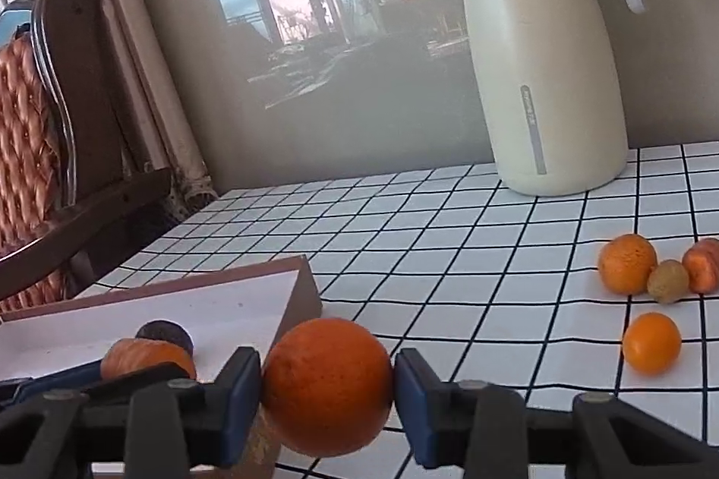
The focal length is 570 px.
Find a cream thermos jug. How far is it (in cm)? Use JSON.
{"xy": [537, 34], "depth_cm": 42.1}
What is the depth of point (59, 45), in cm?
71.4
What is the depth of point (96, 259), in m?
0.730
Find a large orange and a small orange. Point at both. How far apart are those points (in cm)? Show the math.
Large orange: at (326, 383), depth ≈ 12.5 cm
Small orange: at (651, 342), depth ≈ 23.9 cm
Difference in the image plane ≈ 15.8 cm
Depth difference = 23.9 - 12.5 = 11.4 cm
Straight-line distance = sqrt(difference in the image plane^2 + depth difference^2) = sqrt(15.8^2 + 11.4^2) = 19.5 cm
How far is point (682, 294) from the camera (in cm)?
28.1
